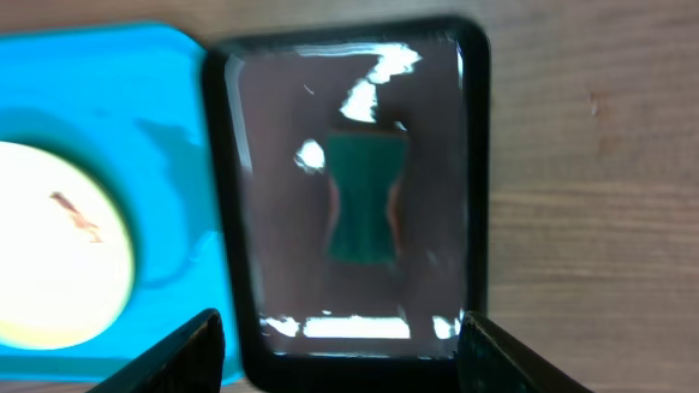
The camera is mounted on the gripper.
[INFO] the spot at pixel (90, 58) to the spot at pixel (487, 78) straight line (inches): 12.0
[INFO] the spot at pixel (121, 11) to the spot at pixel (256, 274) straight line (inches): 9.2
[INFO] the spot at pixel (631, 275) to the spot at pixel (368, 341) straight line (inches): 8.2
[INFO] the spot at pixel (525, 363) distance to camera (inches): 2.7
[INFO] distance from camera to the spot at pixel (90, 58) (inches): 11.8
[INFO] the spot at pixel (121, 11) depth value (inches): 11.5
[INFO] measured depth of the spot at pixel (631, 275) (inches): 11.7
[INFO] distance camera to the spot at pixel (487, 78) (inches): 10.7
